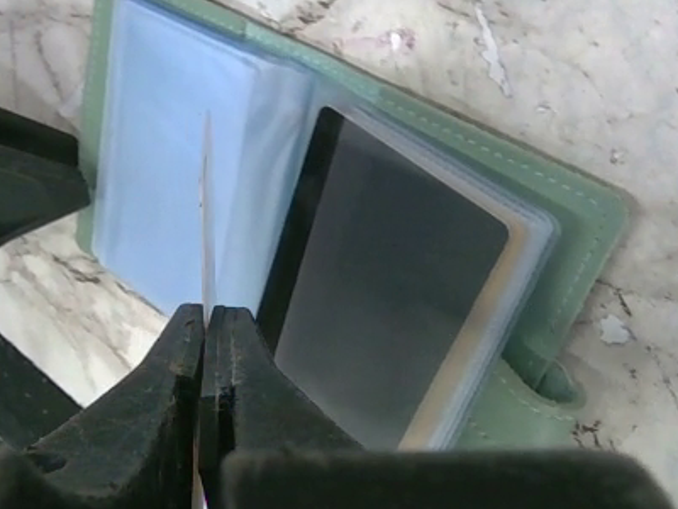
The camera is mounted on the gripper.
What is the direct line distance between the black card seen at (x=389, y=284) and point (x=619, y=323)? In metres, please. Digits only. 0.048
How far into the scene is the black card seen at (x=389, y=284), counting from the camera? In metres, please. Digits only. 0.173
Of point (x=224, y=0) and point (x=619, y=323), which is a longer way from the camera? point (x=224, y=0)
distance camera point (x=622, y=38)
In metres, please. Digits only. 0.140
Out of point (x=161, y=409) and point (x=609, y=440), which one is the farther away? point (x=609, y=440)
